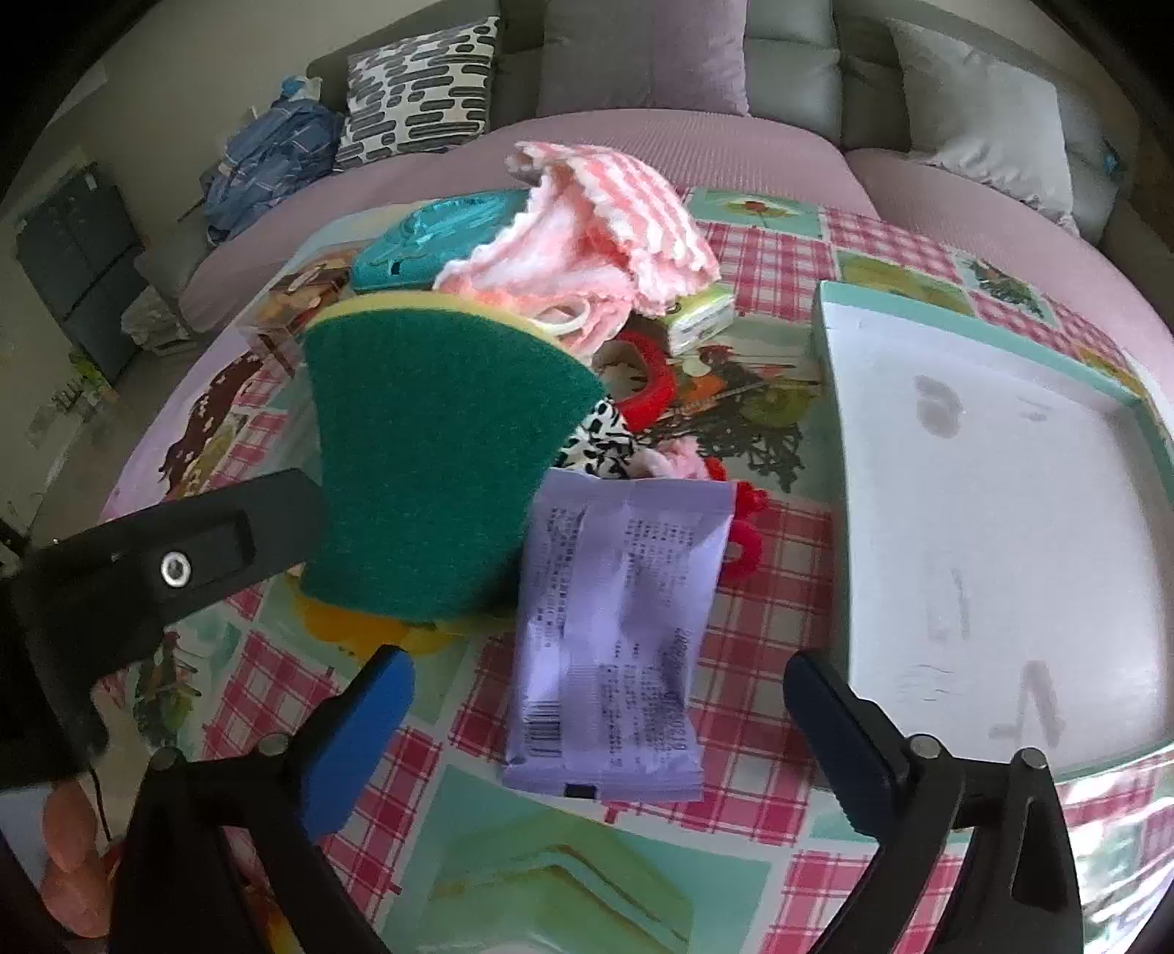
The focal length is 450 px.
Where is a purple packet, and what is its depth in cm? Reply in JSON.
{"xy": [621, 561], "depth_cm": 12.3}
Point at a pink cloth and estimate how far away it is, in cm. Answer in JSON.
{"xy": [605, 240], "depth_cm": 15.1}
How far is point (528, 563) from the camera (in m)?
0.131
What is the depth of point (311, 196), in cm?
66.7
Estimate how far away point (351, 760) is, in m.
0.071
